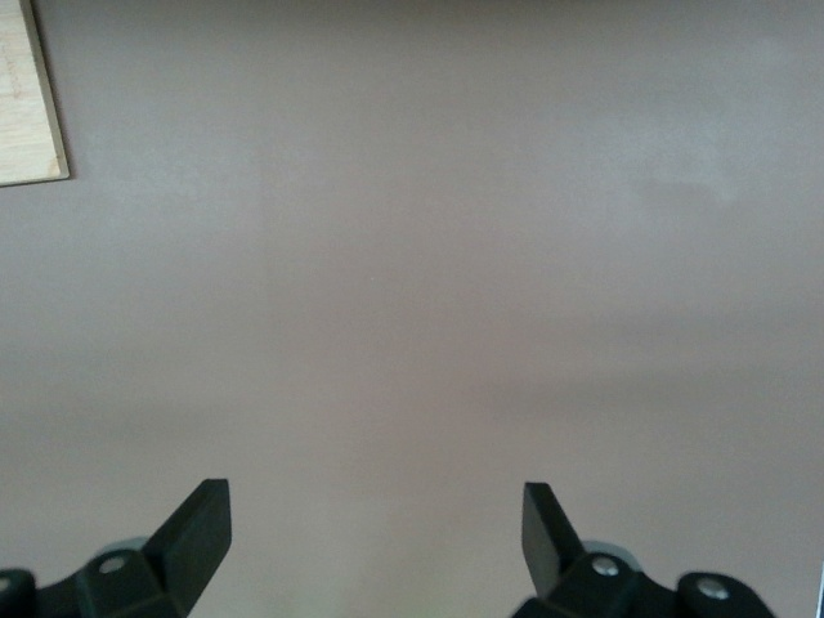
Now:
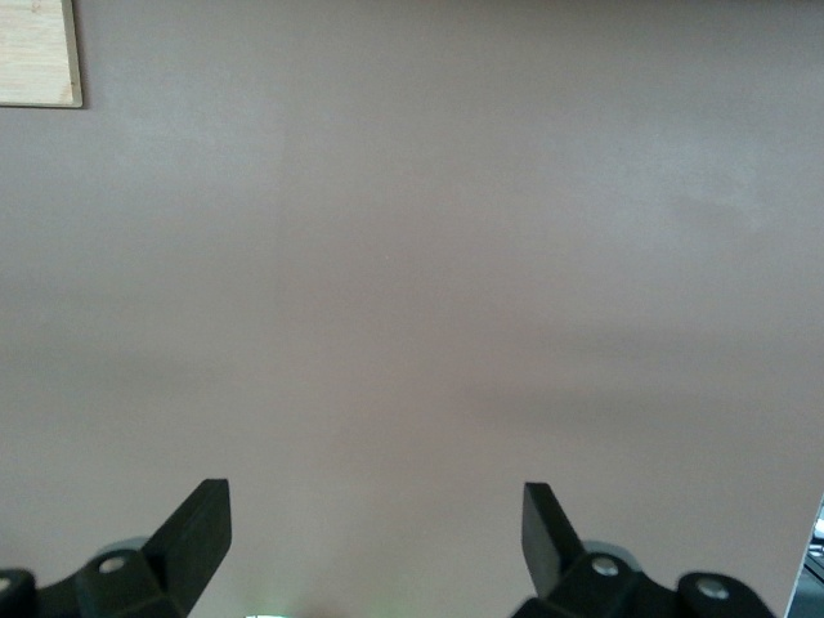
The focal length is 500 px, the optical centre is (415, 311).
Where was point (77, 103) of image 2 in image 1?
[64, 174]
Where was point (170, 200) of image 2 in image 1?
[161, 252]
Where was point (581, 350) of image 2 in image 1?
[573, 343]
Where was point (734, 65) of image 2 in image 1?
[679, 49]
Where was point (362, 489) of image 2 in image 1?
[380, 505]
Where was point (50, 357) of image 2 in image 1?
[67, 415]
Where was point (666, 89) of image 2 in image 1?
[617, 81]
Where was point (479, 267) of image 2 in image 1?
[462, 275]
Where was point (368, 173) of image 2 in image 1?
[344, 200]
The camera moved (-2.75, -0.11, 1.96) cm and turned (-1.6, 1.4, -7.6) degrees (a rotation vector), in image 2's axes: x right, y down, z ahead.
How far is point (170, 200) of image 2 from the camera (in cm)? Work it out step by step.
In image 1: (161, 252)
Lens distortion: small
With the camera's turn undone = (161, 252) rotated by (1.6, -1.4, 7.6) degrees = (155, 202)
Shift in x = 155 - 170 = -15 px
Pixels from centre = 155 - 415 = -260 px
Depth = (focal length × move right - pixels from centre × move ahead) / shift = (500 × (-2.75) - (-260) × 1.96) / (-15) = (-1375 - (-509.6)) / (-15) = -865.4 / (-15) = 57.7 cm
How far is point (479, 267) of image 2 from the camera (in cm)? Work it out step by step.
In image 1: (462, 275)
Lens distortion: small
With the camera's turn undone = (462, 275) rotated by (1.6, -1.4, 7.6) degrees = (455, 267)
Shift in x = 455 - 479 = -24 px
Pixels from centre = 455 - 415 = 40 px
Depth = (focal length × move right - pixels from centre × move ahead) / shift = (500 × (-2.75) - 40 × 1.96) / (-24) = (-1375 - 78.4) / (-24) = -1453.4 / (-24) = 60.6 cm
